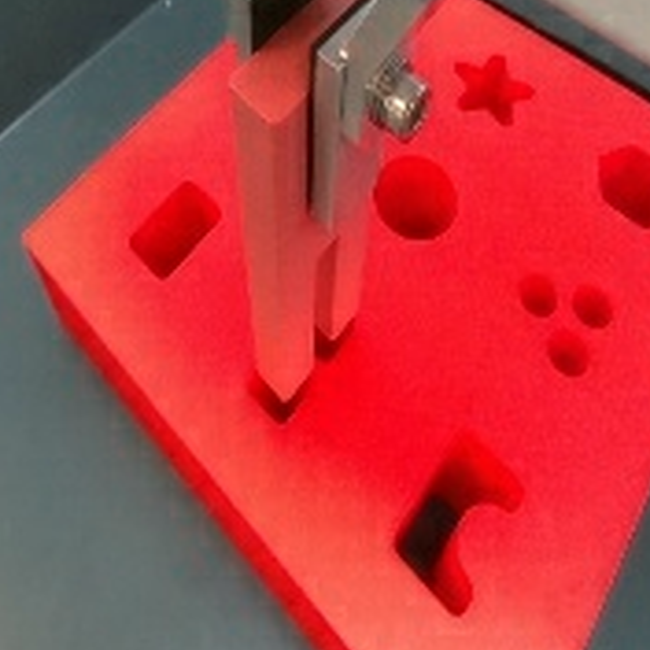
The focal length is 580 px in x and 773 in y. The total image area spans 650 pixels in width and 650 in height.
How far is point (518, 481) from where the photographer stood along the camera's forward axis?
199 millimetres

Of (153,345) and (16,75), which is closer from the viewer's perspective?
(153,345)

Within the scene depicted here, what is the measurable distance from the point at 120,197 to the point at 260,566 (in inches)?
5.03

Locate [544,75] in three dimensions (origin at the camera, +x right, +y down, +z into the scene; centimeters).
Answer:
(10.5, -9.0, 27.9)

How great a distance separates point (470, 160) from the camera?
25.5 centimetres

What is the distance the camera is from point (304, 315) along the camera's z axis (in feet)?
0.571

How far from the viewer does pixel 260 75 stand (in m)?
0.121

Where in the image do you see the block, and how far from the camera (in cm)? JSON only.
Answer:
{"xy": [611, 419], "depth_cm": 20.9}

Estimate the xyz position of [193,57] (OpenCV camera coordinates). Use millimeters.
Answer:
(-83, -127, 352)

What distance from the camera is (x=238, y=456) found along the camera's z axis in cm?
19.7

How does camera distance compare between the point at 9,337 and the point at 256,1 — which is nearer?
the point at 256,1

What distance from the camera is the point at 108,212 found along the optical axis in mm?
236

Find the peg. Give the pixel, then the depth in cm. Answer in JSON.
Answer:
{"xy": [289, 252], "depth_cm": 15.0}

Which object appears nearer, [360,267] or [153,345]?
[360,267]

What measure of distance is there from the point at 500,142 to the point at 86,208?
18.2cm

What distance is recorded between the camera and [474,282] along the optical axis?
229mm

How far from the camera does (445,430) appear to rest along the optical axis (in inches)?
8.05

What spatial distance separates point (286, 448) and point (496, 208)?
0.387 feet

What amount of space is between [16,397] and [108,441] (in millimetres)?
49
